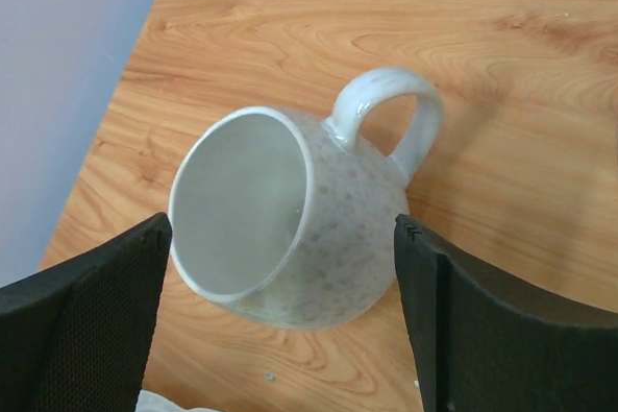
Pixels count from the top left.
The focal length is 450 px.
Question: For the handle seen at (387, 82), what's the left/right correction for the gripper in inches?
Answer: right: 1.5

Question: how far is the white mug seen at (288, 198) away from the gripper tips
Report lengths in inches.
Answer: 2.6

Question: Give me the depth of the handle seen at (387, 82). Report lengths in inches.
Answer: 6.4

